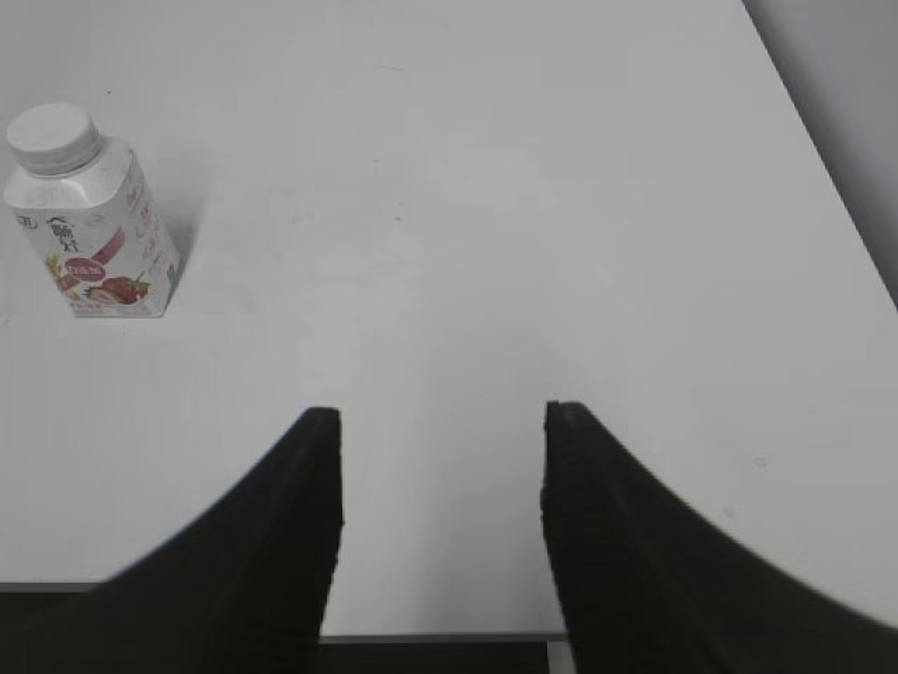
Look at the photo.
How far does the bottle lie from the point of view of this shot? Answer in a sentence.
From the viewpoint of this photo, the bottle is 35.5 cm away.
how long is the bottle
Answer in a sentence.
Judging from the image, the bottle is about 12.6 cm long.
